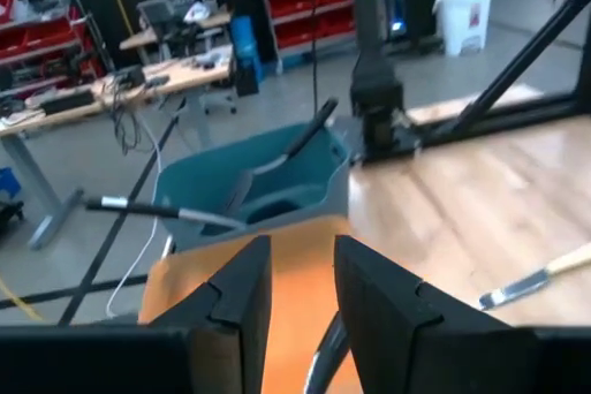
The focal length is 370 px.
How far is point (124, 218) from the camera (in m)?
2.484
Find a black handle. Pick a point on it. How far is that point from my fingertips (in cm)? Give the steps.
Where the fingertips would meet: pixel (304, 255), depth ≈ 11.0 cm
Black handle: pixel (327, 110), depth ≈ 58.0 cm
Ahead = object depth - fingertip depth = 58.0 - 11.0 = 47.0 cm
Right of the fingertips ≈ 7.9 cm
Down from the fingertips ≈ -14.4 cm
Distance = √(ahead² + right² + down²) = √(47.0² + 7.9² + (-14.4)²) = 49.8 cm
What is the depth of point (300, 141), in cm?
58.1
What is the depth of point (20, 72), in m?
4.423
